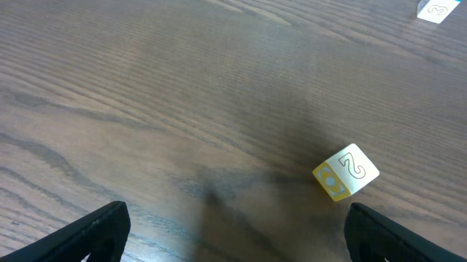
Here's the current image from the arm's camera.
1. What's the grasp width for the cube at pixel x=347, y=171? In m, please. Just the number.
0.040
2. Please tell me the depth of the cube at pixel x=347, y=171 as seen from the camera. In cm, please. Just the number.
17.1
